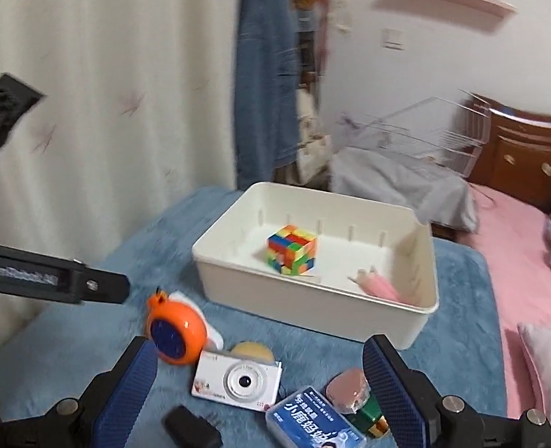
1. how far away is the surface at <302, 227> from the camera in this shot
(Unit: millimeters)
591 millimeters
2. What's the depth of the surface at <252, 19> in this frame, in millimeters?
756 millimeters
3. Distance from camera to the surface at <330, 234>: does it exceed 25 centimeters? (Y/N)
Y
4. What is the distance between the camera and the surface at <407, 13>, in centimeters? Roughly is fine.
103 centimeters
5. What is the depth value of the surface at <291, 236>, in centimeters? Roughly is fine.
49 centimeters
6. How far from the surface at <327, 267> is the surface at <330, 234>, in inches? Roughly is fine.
4 inches
